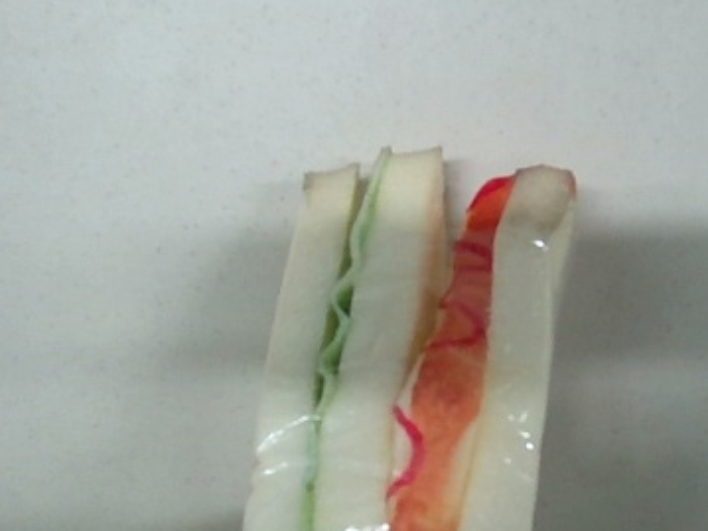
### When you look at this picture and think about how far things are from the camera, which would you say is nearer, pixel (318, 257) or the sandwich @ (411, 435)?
the sandwich @ (411, 435)

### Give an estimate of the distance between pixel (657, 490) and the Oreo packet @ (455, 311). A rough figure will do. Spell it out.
not in frame

